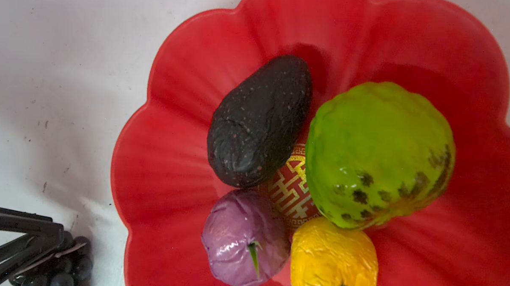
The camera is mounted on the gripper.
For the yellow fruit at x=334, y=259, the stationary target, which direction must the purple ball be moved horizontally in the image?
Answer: Right
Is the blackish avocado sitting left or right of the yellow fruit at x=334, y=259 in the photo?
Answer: Left
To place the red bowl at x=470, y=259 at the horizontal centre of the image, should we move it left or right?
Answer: Left
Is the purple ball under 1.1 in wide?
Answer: No
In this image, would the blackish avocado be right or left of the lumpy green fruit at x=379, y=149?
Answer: Left
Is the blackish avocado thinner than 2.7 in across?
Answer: Yes
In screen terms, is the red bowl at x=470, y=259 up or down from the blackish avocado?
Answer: Down
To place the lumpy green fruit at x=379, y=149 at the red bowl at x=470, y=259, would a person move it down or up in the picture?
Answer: Down
